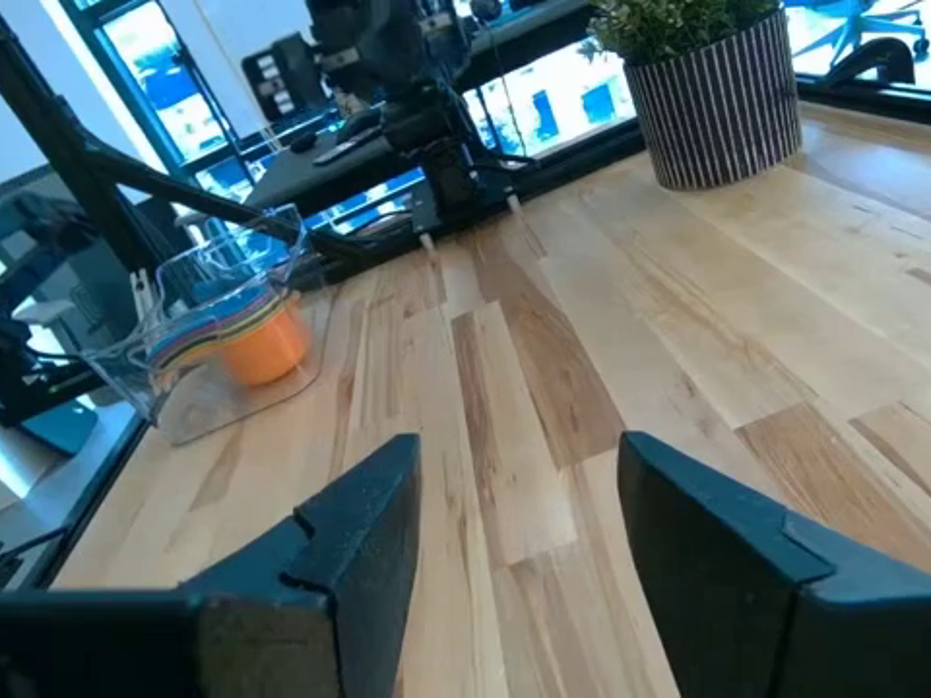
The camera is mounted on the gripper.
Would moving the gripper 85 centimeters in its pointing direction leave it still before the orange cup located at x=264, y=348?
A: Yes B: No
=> B
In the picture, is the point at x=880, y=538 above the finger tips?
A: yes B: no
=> B
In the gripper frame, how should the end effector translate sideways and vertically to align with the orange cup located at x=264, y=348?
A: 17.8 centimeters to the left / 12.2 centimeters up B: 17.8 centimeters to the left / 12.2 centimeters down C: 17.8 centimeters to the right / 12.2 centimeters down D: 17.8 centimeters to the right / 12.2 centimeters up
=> B
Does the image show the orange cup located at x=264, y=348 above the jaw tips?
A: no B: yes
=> B
